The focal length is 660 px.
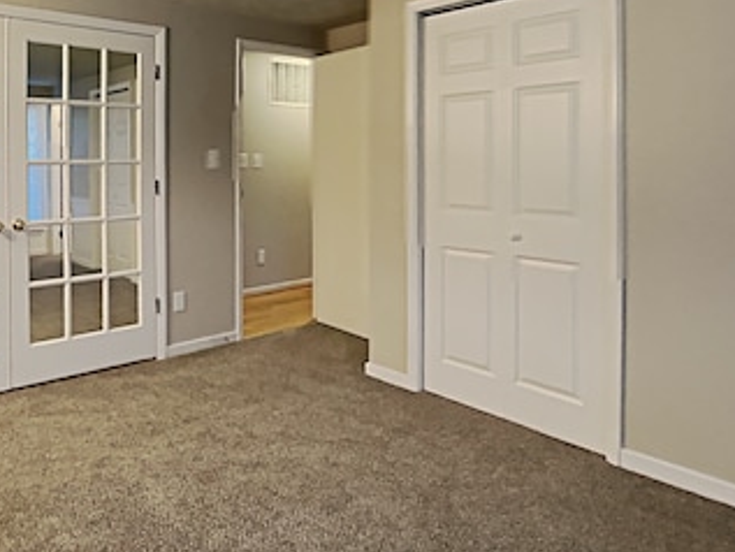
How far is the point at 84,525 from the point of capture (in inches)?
87.6

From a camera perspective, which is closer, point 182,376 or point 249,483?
point 249,483

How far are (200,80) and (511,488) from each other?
9.43 ft

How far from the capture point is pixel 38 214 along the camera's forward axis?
334 cm

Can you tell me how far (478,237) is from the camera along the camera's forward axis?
349cm

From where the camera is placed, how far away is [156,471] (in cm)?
265

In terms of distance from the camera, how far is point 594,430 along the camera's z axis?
3.21 meters

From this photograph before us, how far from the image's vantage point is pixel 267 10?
165 inches

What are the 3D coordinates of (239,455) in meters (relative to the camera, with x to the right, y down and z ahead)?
(-0.56, 0.76, 2.86)

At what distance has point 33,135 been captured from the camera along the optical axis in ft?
10.6

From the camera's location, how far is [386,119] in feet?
12.2

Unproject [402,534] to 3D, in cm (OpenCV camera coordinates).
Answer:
(9, 86, 240)

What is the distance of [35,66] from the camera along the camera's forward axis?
10.5ft

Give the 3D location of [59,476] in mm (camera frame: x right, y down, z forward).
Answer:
(-1232, 801, 2527)

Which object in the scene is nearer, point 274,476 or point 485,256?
point 274,476

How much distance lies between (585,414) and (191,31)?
3022 millimetres

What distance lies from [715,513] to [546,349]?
0.85m

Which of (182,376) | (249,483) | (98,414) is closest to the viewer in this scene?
(249,483)

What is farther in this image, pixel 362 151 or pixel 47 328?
pixel 362 151

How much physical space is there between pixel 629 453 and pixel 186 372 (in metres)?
2.23

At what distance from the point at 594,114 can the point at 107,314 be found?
2.77 m

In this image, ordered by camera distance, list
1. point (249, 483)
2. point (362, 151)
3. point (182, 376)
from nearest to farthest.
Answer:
point (249, 483) → point (182, 376) → point (362, 151)

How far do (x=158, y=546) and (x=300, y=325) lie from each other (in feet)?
9.63
